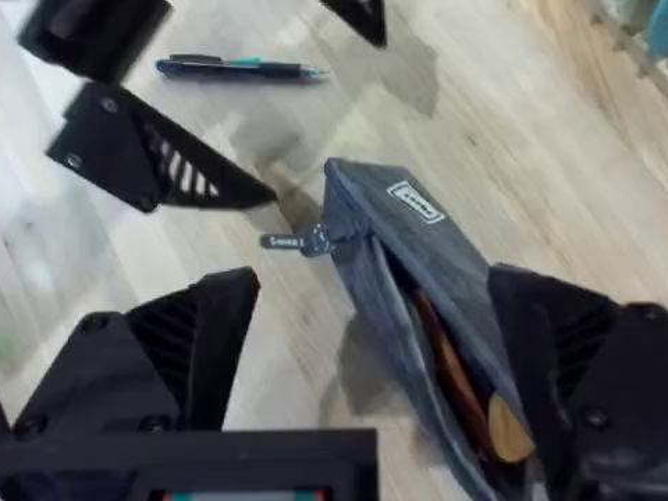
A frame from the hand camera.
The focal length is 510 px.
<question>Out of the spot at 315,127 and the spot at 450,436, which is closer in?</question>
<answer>The spot at 450,436</answer>
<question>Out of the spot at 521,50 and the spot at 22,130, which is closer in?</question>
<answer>The spot at 521,50</answer>
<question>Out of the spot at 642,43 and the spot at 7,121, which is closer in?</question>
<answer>The spot at 642,43</answer>
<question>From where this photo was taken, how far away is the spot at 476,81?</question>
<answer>35.7 cm</answer>
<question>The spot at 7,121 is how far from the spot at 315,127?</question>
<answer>29.4 cm</answer>
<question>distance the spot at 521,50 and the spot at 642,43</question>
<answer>7.6 cm</answer>
